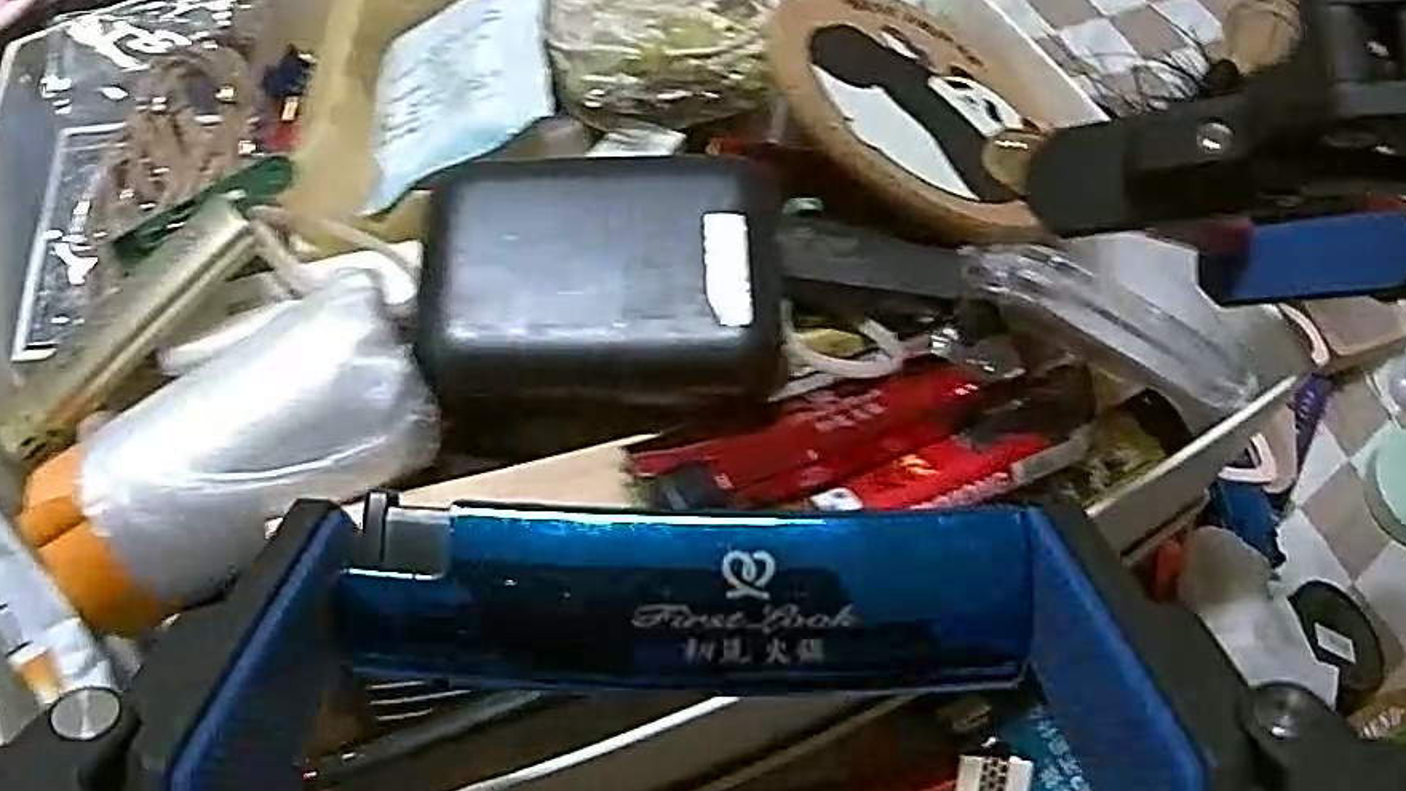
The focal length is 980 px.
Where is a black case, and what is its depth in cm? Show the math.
Location: (566, 277)
Endpoints: (421, 288), (780, 279)
Size in pixels = sqrt((780 - 421)^2 + (288 - 279)^2) = 359 px
Physical size ≈ 7.5 cm
Distance from the camera = focal length * physical size / size in pixels = 980 * 7.5 / 359 = 20.5 cm
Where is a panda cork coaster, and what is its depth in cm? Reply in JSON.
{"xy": [876, 83], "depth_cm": 25.4}
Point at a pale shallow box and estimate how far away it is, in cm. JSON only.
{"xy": [601, 761], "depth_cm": 15.3}
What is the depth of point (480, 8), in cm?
29.6
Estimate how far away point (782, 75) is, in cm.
24.1
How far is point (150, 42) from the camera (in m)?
0.269
